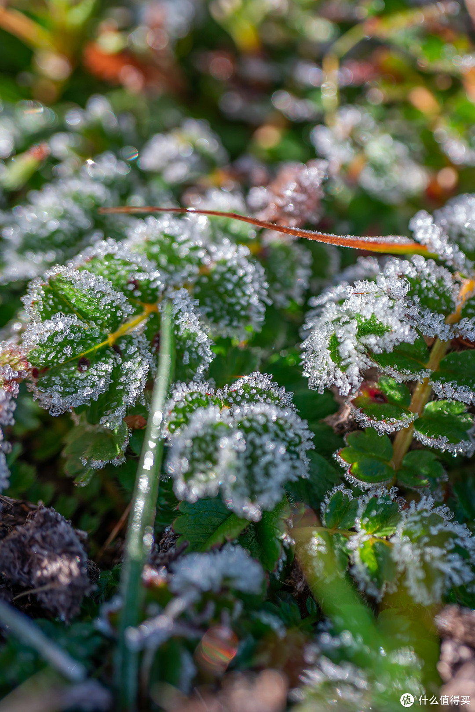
**Question:** Any idea how far the green leaf located at x=122, y=273 is from the green plant stem located at x=418, y=404? Roughly is fine.
**Answer:** 30 millimetres

**Question:** How far apart, point to point, are the spot at x=311, y=551 and the thin green stalk located at x=144, y=517? Roughly is fine.
**Answer:** 14 millimetres

**Question:** What's the straight distance from the dry orange grass blade located at x=321, y=236 over to the spot at x=363, y=537?
1) 86 millimetres 2) 155 millimetres 3) 27 millimetres 4) 48 millimetres
**Answer:** 3

